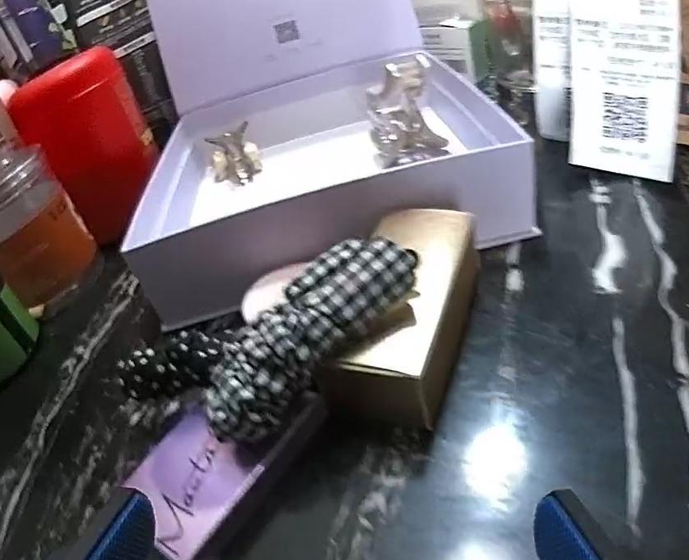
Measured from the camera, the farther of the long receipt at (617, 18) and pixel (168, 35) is pixel (168, 35).
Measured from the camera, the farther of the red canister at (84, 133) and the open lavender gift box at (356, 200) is the red canister.
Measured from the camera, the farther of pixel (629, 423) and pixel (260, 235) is pixel (260, 235).
